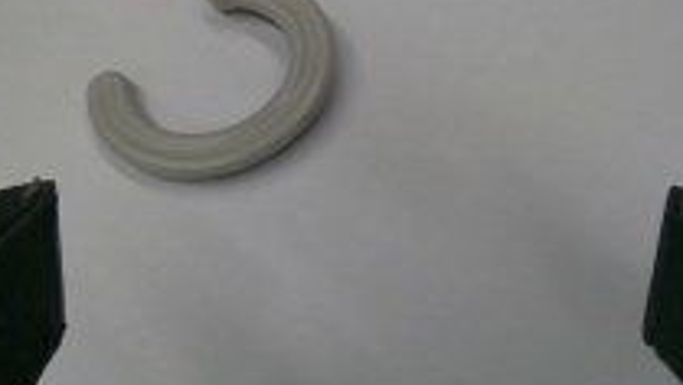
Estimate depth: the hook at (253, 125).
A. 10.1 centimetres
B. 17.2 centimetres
B.

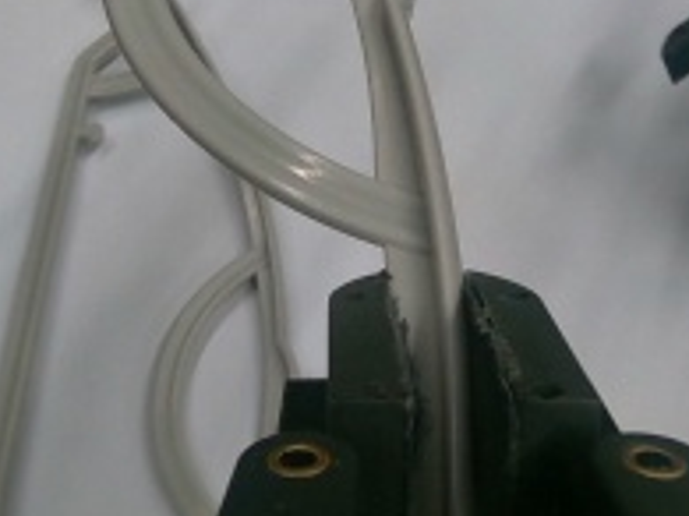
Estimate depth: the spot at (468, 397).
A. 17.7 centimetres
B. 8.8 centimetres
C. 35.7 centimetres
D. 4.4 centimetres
B.

